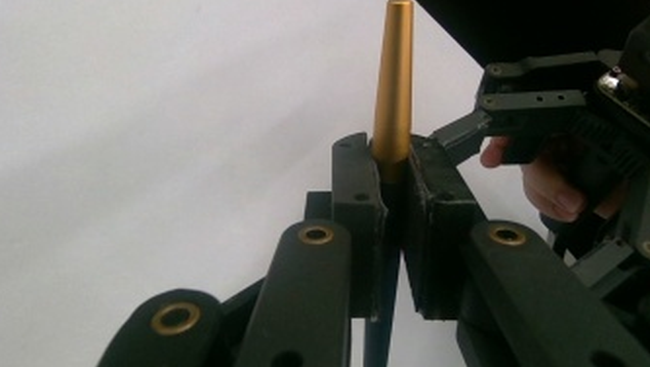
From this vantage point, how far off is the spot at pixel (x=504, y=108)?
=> It's 7.4 in away.
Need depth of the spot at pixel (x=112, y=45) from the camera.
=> I'd estimate 9.3 in.
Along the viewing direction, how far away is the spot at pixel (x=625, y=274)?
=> 6.0 in, roughly.
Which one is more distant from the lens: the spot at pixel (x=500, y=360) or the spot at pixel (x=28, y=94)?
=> The farther one is the spot at pixel (x=28, y=94).
